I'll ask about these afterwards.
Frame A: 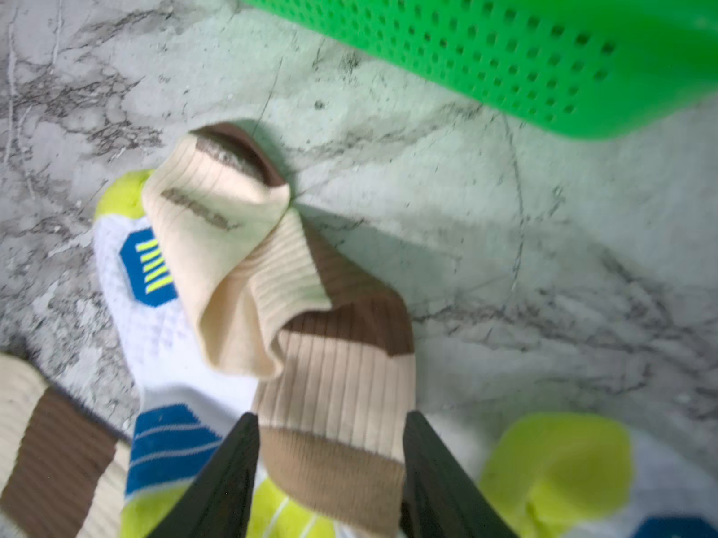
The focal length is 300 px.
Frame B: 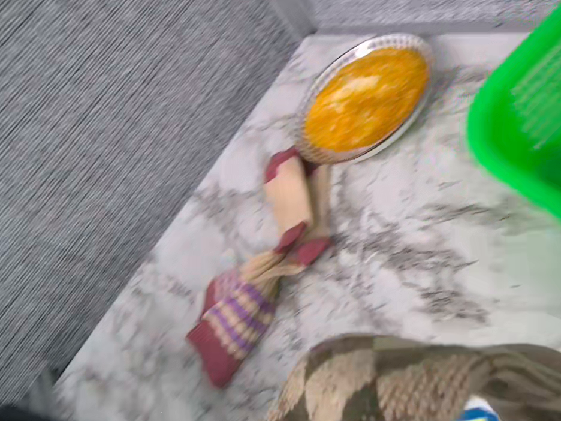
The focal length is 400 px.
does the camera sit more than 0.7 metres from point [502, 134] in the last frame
no
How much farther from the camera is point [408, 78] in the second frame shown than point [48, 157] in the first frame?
0.274 metres
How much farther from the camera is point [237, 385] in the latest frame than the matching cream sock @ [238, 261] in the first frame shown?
0.325 metres
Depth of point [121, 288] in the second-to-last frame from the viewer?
0.164 metres
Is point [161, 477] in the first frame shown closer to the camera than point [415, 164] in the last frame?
yes
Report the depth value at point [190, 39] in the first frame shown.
0.205 metres
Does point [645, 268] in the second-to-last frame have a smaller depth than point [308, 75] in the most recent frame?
yes
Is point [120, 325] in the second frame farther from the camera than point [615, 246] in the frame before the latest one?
yes
